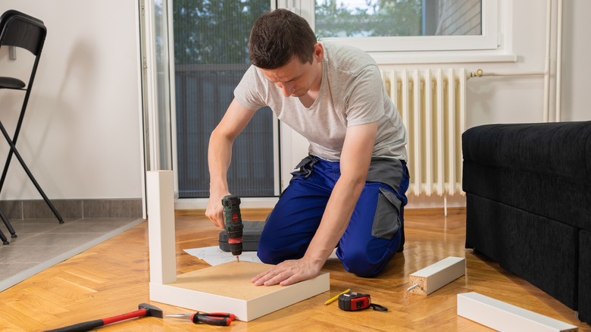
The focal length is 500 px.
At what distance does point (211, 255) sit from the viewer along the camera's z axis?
2.06 meters

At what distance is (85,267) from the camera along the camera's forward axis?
187cm

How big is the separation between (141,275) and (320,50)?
0.99 meters

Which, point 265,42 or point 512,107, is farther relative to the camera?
point 512,107

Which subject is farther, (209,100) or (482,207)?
(209,100)

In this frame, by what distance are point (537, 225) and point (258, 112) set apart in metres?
2.27

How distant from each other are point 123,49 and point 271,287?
7.67 ft

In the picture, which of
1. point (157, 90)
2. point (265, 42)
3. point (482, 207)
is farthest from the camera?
point (157, 90)

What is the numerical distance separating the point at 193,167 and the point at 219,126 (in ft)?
5.63

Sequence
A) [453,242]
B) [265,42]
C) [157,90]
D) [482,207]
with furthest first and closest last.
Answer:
[157,90] > [453,242] > [482,207] > [265,42]

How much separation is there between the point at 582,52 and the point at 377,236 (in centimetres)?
220

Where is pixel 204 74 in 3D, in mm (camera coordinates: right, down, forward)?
(-611, -611, 3338)

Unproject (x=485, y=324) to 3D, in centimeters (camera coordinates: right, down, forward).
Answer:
(45, 38, 118)

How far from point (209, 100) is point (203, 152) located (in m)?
0.36

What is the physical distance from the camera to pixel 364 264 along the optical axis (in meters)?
1.63

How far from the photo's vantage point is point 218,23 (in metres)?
3.30

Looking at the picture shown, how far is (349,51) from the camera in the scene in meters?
1.64

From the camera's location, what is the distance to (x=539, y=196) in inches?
53.2

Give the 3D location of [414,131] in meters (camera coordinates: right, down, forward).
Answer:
(0.71, -0.21, 2.97)

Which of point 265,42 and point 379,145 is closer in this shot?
point 265,42

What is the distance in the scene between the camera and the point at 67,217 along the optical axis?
10.5 ft

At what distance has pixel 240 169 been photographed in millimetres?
3379

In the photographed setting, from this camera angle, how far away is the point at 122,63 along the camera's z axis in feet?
10.4
